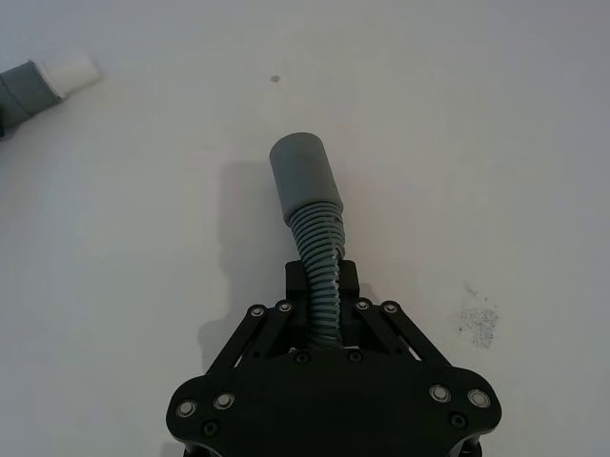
the surface at x=417, y=56 observed depth ... 21.0 cm.
the surface at x=569, y=168 range from camera ... 18.1 cm.
the surface at x=23, y=113 z distance from camera ... 19.8 cm.
